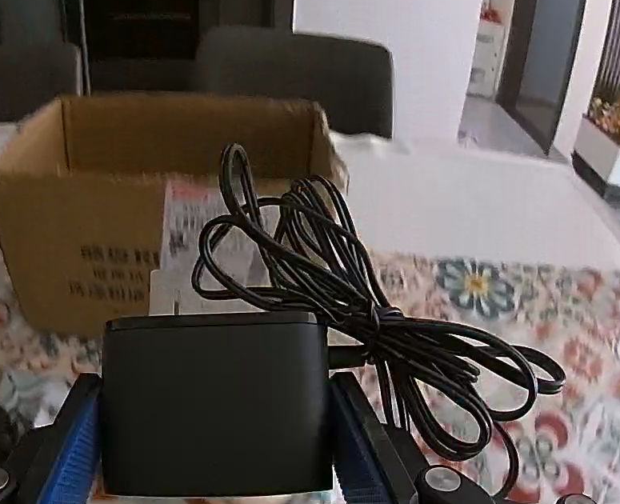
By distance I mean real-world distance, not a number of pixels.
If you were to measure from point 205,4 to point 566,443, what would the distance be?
1.706 m

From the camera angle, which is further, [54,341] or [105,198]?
[54,341]

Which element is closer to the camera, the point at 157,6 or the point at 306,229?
the point at 306,229

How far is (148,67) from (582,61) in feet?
9.232

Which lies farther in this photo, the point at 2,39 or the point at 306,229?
the point at 2,39

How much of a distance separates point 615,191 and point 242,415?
2726mm

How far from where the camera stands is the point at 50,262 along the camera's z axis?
309mm

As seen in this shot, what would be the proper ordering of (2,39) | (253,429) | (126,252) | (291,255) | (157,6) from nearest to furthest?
(253,429) < (291,255) < (126,252) < (2,39) < (157,6)

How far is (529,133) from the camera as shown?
3.180 meters

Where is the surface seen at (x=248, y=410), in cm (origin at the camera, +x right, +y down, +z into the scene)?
(-1.2, 3.4, 10.1)

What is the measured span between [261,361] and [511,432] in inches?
12.36

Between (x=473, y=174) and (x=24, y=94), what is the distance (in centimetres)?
74.7

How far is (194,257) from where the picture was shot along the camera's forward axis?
30.8cm

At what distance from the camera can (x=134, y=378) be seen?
10.1 cm

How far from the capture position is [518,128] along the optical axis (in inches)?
127.35

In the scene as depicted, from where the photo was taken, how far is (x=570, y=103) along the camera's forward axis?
2.563 meters

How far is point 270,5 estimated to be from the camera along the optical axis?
4.677 feet

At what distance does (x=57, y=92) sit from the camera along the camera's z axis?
724 millimetres

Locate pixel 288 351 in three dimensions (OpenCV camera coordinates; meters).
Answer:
(-0.004, 0.022, 0.107)

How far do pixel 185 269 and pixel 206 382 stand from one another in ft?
0.724

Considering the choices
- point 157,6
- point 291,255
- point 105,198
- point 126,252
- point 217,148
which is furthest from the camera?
point 157,6

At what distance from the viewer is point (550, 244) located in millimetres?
570

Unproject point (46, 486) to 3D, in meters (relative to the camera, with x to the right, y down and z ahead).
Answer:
(-0.042, 0.039, 0.066)
